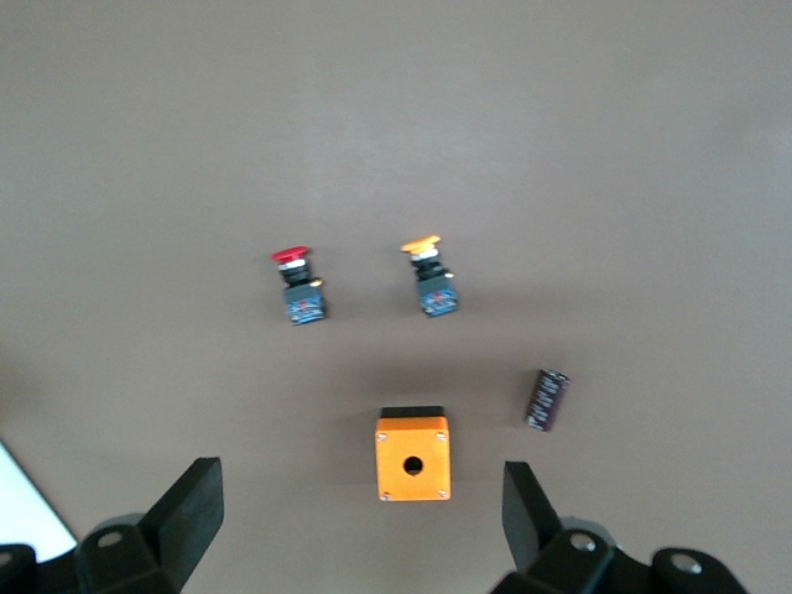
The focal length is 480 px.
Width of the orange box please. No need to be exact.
Approx. 7 cm.

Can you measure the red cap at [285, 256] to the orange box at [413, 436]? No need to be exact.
Approx. 22 cm.

